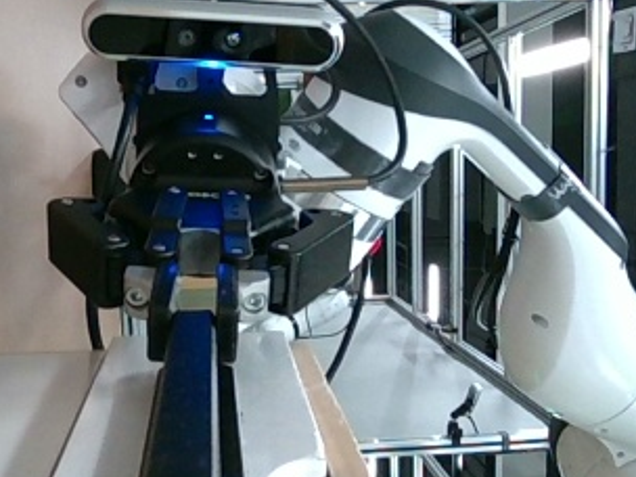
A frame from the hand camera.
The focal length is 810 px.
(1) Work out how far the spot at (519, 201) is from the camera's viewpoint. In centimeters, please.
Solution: It's roughly 59.4 cm from the lens.
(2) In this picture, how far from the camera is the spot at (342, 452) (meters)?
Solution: Maybe 0.254 m.
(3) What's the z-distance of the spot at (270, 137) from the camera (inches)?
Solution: The spot at (270, 137) sits about 14.3 in away.
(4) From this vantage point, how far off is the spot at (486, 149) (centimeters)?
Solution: Close to 57.3 cm.
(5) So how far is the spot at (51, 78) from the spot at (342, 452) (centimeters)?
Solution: The distance is about 69.3 cm.
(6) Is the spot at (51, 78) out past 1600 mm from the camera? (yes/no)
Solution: No
